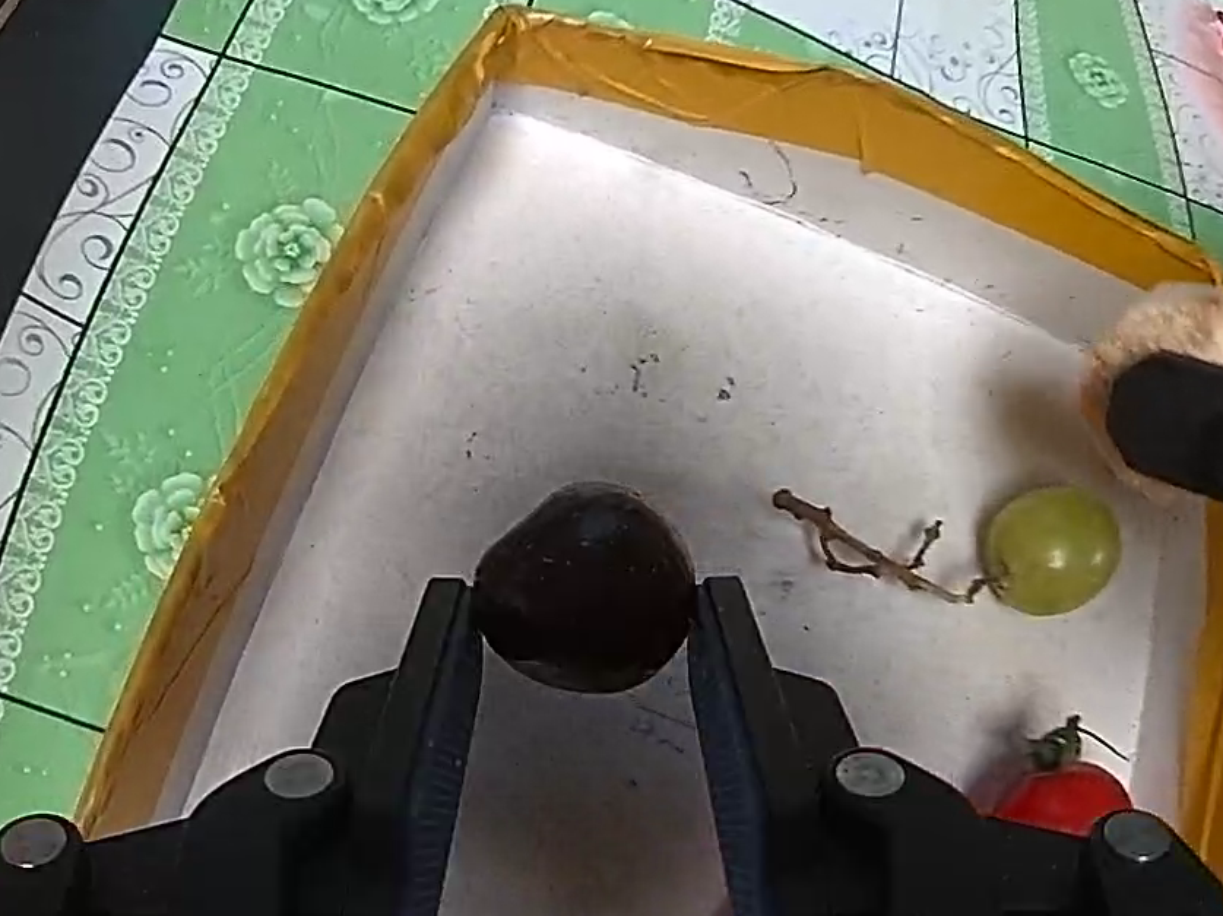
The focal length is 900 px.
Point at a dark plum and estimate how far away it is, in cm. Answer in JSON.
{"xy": [583, 607], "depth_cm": 11.3}
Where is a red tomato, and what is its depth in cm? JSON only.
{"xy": [1058, 789], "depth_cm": 13.0}
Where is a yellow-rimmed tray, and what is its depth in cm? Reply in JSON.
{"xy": [700, 81], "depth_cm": 16.5}
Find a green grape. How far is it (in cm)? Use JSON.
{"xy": [1051, 551], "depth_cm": 15.1}
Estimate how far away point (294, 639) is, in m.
0.144
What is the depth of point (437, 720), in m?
0.091
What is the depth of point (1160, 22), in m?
0.264
